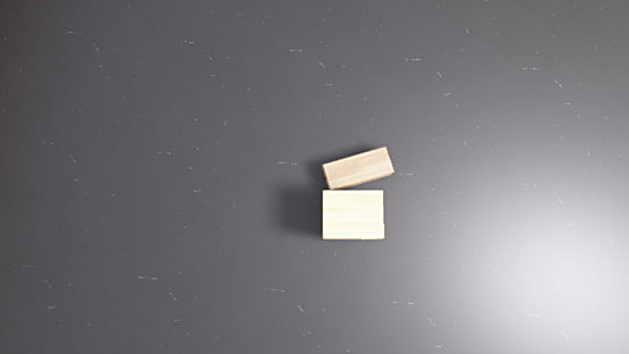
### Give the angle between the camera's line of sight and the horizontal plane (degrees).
82

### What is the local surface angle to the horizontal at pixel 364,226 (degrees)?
0

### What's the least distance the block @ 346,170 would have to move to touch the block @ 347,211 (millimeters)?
5

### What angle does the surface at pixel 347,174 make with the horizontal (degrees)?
0

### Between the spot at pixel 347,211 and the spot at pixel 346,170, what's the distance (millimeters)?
61

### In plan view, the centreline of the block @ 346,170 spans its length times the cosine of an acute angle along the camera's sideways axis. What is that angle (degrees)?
16

